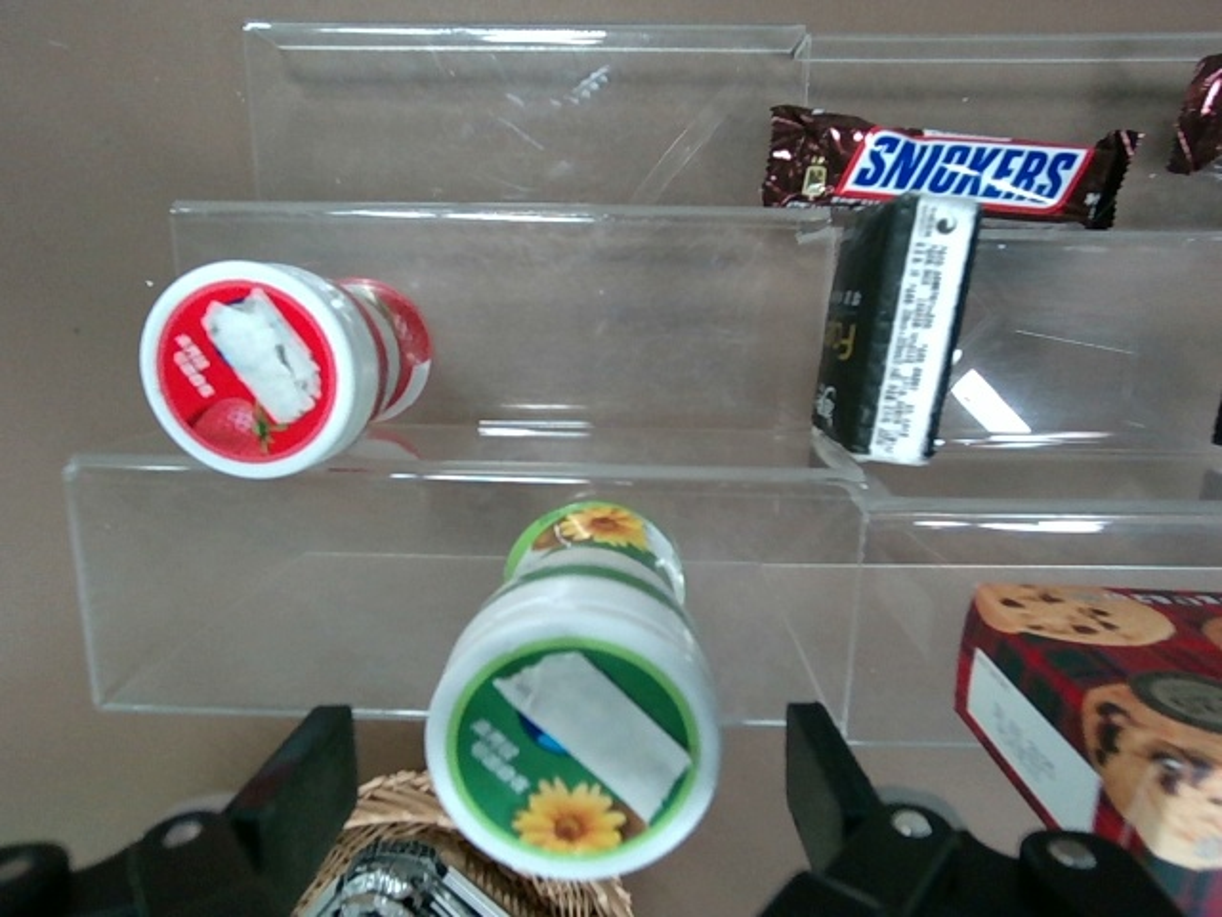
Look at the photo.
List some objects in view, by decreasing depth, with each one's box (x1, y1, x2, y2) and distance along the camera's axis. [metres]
brown wicker basket: [294, 772, 632, 917], 0.345 m
clear acrylic display stand: [67, 25, 1222, 747], 0.344 m
Snickers candy bar: [762, 105, 1142, 229], 0.294 m
red white plastic jar: [139, 260, 432, 478], 0.184 m
red cookie box: [955, 583, 1222, 917], 0.152 m
green white plastic jar: [426, 502, 720, 881], 0.132 m

